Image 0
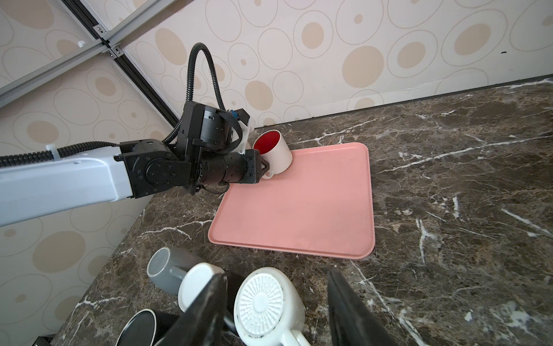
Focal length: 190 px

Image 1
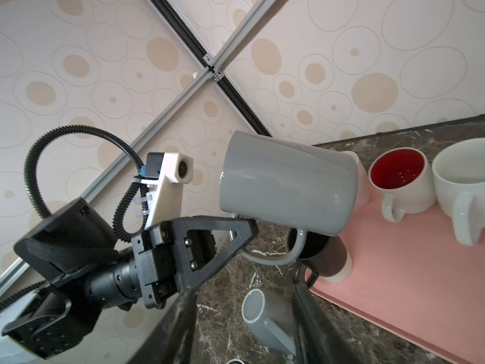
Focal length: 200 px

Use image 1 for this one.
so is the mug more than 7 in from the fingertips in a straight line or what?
yes
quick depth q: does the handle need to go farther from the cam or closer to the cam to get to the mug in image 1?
farther
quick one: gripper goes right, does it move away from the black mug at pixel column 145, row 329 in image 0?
yes
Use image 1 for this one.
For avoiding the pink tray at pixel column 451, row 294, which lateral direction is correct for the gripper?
left
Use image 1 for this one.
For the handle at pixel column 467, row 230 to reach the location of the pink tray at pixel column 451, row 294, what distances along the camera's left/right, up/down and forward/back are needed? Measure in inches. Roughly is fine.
left by 0 in, then down by 3 in, then forward by 0 in
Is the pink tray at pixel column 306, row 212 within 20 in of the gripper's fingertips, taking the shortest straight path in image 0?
yes
